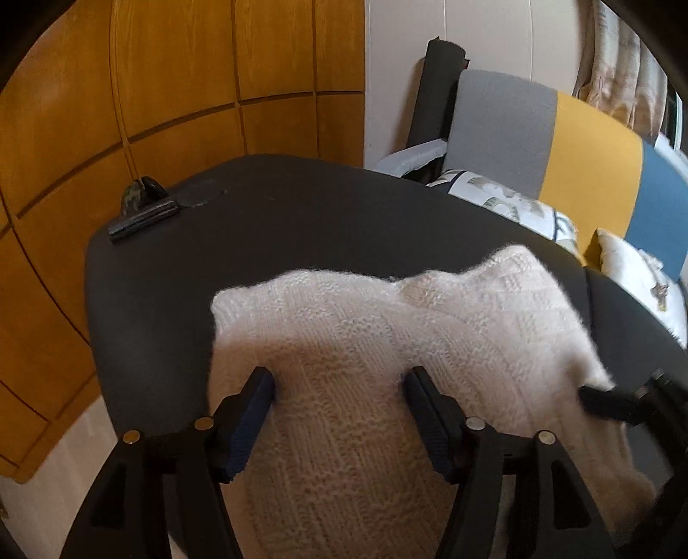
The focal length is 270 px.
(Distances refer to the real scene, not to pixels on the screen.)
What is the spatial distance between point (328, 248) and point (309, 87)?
94.2 centimetres

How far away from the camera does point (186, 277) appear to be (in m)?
0.27

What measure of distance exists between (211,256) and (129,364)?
16.4cm

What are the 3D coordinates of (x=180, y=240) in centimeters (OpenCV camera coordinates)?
(-23.0, -8.7, 33.1)

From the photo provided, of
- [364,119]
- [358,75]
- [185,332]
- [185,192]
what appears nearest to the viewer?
[185,332]

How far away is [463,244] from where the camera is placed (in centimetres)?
30.4

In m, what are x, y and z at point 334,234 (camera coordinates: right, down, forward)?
(-0.004, -0.079, 0.317)

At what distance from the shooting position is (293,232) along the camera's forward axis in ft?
1.06

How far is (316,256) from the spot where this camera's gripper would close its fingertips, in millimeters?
176

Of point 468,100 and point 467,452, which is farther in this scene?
point 468,100

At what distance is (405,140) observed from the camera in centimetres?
113.4

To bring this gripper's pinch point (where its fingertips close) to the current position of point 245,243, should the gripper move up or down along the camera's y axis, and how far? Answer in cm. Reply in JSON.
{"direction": "up", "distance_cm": 10.6}

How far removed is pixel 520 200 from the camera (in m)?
0.60

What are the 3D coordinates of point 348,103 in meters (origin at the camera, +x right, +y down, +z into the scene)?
(0.047, -0.930, 1.005)

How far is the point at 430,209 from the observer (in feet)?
1.23

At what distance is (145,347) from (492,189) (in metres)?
0.85

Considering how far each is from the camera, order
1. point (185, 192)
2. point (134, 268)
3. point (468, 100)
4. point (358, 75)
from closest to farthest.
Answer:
point (134, 268)
point (185, 192)
point (468, 100)
point (358, 75)

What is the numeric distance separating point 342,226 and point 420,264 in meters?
0.12

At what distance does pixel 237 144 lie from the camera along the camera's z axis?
28.63 inches

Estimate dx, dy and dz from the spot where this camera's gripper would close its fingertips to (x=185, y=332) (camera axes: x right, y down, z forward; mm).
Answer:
(-138, -5, 81)

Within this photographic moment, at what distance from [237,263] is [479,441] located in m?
0.28

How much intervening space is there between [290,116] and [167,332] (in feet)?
3.14

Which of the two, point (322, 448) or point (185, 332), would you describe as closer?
point (322, 448)

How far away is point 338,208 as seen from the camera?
1.219 feet

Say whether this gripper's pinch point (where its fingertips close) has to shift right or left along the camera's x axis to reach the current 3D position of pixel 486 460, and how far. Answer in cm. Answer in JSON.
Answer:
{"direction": "right", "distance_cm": 4.1}

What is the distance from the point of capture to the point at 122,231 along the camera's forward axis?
1.191 ft

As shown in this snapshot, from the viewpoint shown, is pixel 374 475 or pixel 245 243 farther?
pixel 245 243
